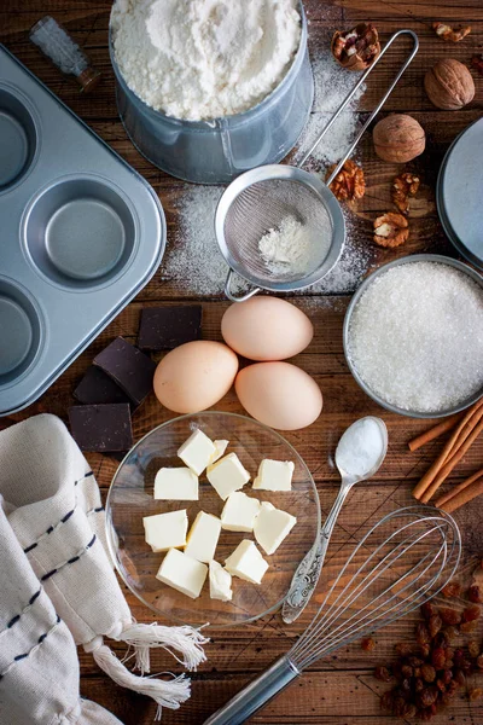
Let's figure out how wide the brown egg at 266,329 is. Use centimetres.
It measures about 3.7 centimetres.
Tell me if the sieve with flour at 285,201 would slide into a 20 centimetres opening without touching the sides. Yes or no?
Yes.
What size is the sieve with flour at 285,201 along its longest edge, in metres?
It measures roughly 0.196 metres.
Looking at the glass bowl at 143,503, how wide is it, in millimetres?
133 millimetres, roughly.
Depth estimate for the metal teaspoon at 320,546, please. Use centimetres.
The metal teaspoon at 320,546 sits about 70.4 centimetres away.
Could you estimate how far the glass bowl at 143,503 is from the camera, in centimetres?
70.8 centimetres.
